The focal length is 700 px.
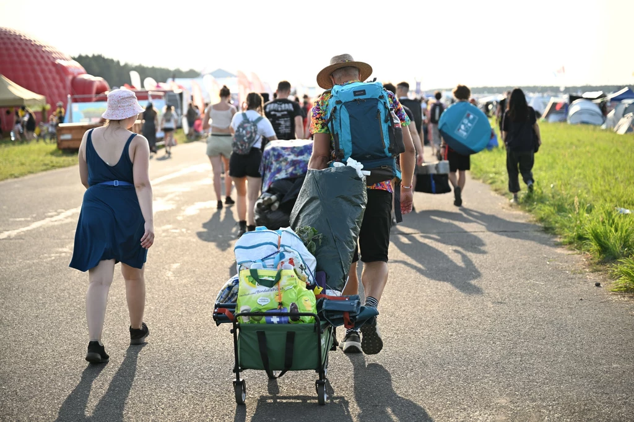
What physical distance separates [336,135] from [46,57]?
47.1 metres

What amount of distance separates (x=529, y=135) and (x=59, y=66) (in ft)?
139

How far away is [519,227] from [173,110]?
20113 millimetres

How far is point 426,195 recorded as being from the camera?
13.2 meters

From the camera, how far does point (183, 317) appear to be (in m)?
5.70

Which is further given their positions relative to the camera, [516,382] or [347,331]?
[347,331]

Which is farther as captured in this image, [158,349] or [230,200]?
[230,200]

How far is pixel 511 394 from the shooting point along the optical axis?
13.1ft

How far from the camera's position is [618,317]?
17.7 ft

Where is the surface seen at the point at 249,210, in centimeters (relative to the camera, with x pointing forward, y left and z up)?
(908, 87, 0)

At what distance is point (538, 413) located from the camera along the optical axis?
3.72 metres

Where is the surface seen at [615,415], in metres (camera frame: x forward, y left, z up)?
(3.62, -1.54, -1.06)

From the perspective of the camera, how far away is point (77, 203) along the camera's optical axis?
40.7ft

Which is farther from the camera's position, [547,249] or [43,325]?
[547,249]

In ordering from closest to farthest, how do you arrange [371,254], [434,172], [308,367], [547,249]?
[308,367] < [371,254] < [547,249] < [434,172]

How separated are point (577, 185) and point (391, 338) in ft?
26.5

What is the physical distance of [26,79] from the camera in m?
45.3

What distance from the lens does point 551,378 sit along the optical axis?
420 cm

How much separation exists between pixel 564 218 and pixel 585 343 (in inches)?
179

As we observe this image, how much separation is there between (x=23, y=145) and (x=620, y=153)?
23484 mm

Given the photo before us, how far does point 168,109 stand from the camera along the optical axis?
26.8 m

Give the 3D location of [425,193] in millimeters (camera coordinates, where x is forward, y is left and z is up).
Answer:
(12781, -1982, 322)

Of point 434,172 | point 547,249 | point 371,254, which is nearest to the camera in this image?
point 371,254
